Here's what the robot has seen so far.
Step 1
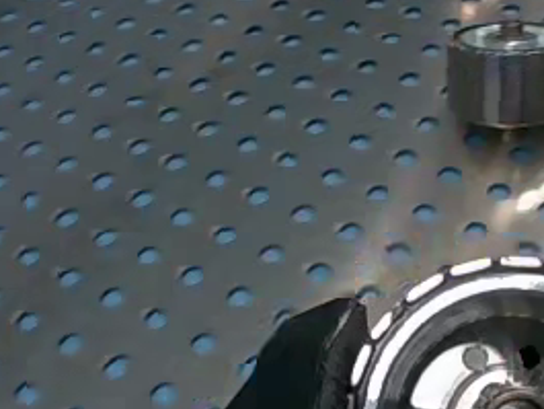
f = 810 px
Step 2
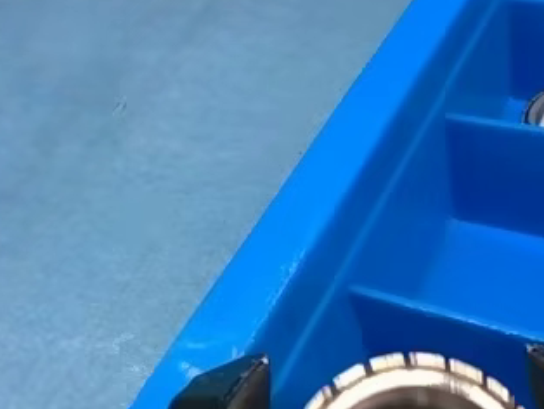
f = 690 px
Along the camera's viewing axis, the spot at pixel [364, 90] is 15.9 centimetres out.
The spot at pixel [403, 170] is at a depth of 15.7 centimetres.
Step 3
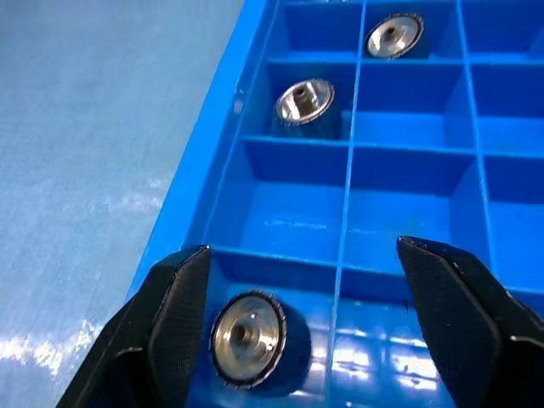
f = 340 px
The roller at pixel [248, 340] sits 11.9 centimetres from the camera.
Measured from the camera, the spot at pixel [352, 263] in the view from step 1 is 21.5 centimetres away.
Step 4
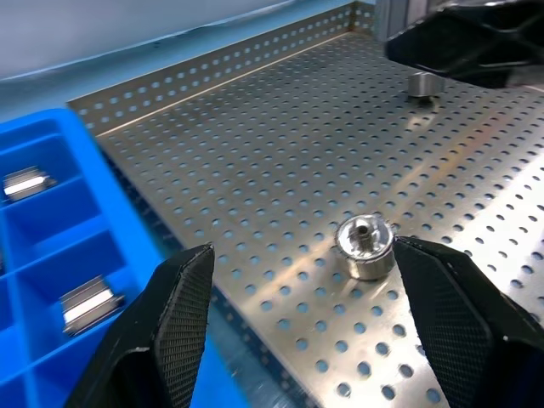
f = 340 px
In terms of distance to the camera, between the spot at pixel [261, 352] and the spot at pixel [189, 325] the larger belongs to the spot at pixel [261, 352].
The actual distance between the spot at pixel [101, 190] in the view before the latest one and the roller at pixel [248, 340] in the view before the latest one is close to 15.5 centimetres.
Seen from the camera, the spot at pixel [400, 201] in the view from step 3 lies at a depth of 16.8 centimetres.
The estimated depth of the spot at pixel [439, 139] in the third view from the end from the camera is 17.7 centimetres.
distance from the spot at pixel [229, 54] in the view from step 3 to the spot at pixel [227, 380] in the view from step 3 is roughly 15.3 centimetres
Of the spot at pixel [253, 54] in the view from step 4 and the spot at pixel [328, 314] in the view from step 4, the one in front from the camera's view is the spot at pixel [328, 314] in the view from step 4.
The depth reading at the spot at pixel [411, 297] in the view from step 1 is 8.7 centimetres.
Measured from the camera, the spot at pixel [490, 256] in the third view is 11.5 centimetres away.
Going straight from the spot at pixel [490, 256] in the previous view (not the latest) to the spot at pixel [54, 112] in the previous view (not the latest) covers 30.7 centimetres.
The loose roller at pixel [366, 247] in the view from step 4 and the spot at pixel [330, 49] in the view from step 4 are 34.8 centimetres apart.
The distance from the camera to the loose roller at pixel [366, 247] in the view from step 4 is 20.4 centimetres.
